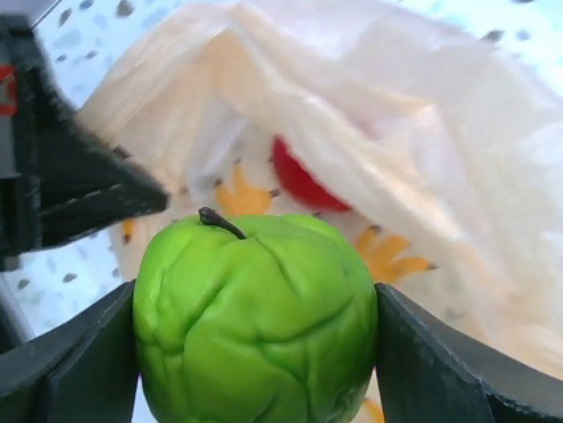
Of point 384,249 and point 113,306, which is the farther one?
point 384,249

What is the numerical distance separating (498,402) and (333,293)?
51 mm

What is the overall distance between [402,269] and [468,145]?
0.108 meters

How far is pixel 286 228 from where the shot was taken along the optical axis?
0.132m

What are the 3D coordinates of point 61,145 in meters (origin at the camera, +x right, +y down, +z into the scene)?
(-0.101, -0.030, 0.236)

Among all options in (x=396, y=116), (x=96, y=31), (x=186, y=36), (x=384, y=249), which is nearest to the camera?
(x=186, y=36)

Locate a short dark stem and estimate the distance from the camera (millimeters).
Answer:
(217, 222), 129 millimeters

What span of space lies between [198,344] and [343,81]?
0.620 ft

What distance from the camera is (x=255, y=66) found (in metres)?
0.256

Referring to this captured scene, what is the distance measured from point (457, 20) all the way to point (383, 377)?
13.35 inches

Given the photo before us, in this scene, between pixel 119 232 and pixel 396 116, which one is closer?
pixel 396 116

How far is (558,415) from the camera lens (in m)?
0.056

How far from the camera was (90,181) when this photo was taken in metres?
0.259

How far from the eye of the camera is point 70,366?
86 millimetres

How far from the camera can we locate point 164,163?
293 millimetres

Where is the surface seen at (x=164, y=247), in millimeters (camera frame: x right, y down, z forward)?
(-29, 9, 127)

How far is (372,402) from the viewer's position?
32.5 centimetres

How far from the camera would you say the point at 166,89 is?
0.261 metres
